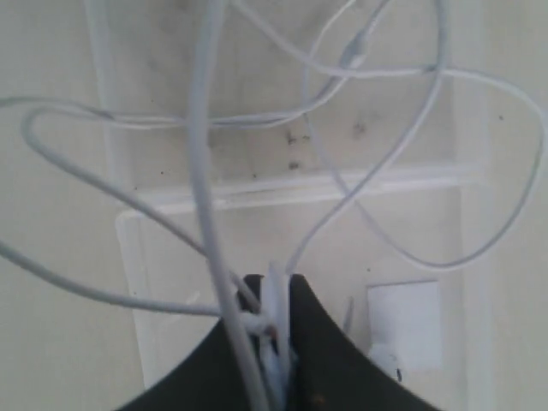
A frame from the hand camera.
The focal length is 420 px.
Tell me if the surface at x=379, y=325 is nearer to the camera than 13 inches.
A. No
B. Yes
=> B
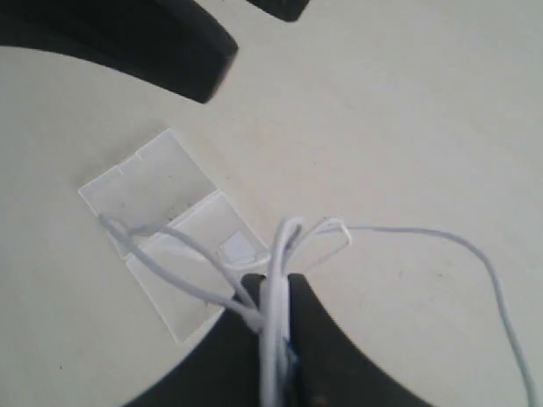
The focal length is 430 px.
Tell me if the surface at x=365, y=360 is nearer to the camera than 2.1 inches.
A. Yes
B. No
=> B
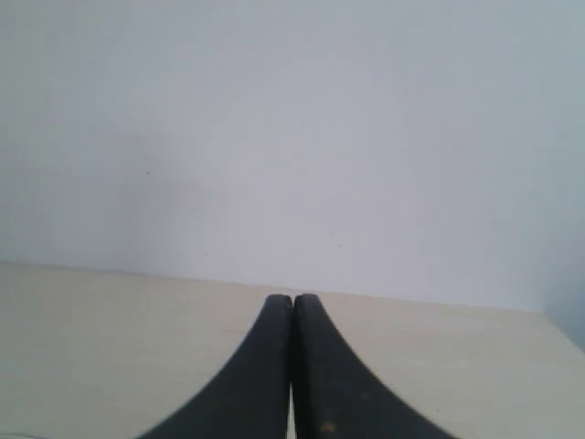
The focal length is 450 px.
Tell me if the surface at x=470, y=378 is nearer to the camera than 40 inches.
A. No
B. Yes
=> B
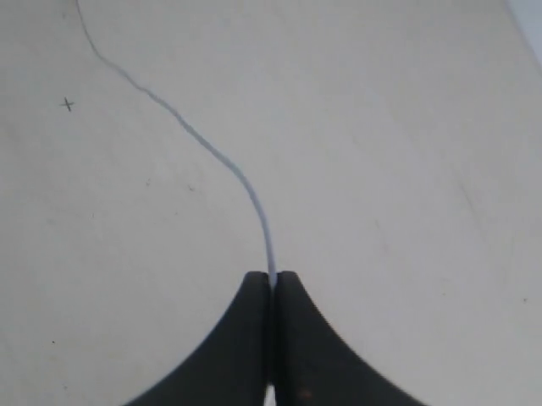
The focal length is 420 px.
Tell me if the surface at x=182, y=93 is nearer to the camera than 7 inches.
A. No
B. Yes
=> A
